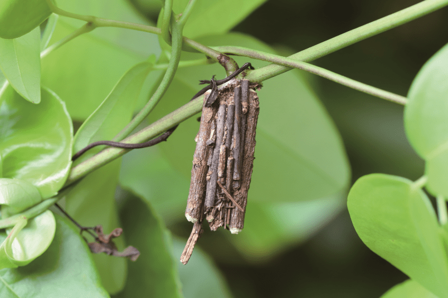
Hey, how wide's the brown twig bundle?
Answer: The brown twig bundle: about 0.4 in.
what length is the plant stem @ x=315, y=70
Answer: My estimate is 1.4 in.
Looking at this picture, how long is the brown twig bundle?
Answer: It comes to about 1.4 in.
